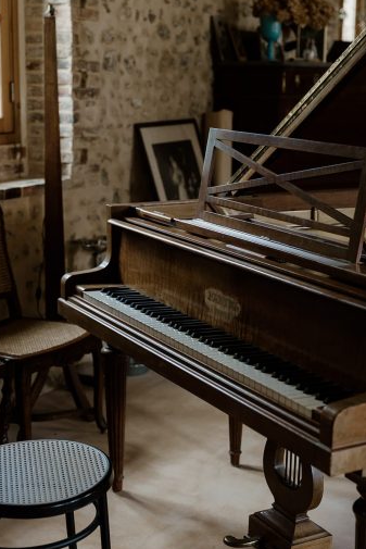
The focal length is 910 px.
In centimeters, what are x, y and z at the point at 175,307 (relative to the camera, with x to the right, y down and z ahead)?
(-3, 11, 305)

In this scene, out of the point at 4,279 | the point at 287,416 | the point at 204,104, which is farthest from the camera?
the point at 204,104

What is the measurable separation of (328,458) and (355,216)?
0.66m

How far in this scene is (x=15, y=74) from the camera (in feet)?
15.6

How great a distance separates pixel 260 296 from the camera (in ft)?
8.61

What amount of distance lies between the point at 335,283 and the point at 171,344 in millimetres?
612

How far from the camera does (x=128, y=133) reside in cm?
525

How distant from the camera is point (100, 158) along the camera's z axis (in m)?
5.05

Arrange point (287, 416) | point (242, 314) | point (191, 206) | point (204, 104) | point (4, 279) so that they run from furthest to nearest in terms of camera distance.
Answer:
point (204, 104)
point (4, 279)
point (191, 206)
point (242, 314)
point (287, 416)

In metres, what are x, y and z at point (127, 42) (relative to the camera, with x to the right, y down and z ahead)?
(-0.31, -1.31, 5.13)

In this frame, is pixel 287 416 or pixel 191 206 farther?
pixel 191 206

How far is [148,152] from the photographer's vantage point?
531cm

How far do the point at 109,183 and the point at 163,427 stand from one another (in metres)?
1.55

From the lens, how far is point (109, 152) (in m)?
5.12

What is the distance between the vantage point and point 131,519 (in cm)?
340

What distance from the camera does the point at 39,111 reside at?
480cm

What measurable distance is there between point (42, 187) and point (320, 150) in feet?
7.91

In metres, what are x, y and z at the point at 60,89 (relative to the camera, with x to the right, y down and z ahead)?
(-0.65, -0.98, 4.79)

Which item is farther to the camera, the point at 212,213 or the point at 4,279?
the point at 4,279

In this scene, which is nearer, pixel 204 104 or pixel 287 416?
pixel 287 416

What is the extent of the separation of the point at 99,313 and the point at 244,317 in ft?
2.17

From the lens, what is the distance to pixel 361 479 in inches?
86.1

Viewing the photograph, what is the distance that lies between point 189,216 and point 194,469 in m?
1.18
